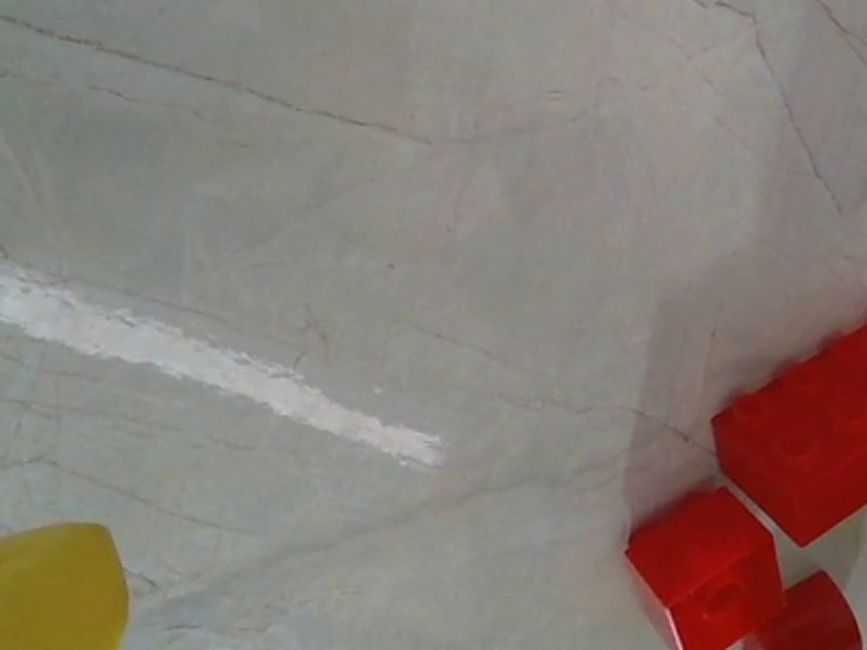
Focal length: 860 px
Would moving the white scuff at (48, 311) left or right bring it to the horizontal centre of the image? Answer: right
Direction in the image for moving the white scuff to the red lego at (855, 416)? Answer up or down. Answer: down
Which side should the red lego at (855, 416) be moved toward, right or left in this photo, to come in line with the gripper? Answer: left
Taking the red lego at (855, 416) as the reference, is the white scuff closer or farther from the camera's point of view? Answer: closer
